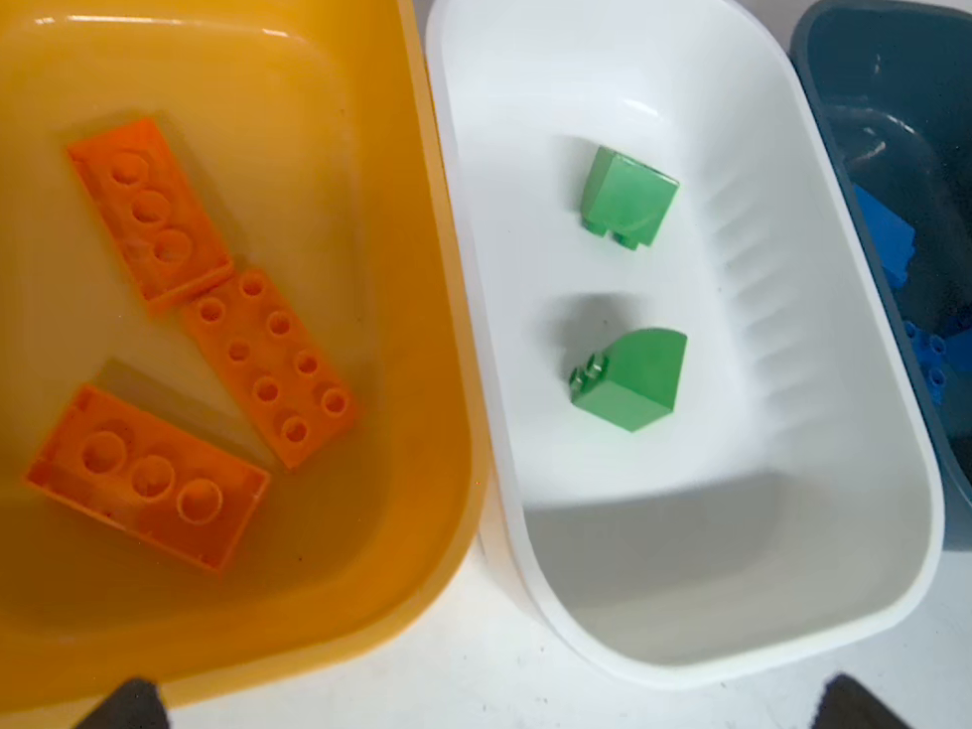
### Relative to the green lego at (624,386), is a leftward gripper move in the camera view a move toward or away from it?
away from

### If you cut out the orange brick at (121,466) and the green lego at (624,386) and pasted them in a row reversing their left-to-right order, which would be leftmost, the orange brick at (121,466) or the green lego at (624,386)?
the green lego

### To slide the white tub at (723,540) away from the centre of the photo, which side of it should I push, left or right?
left

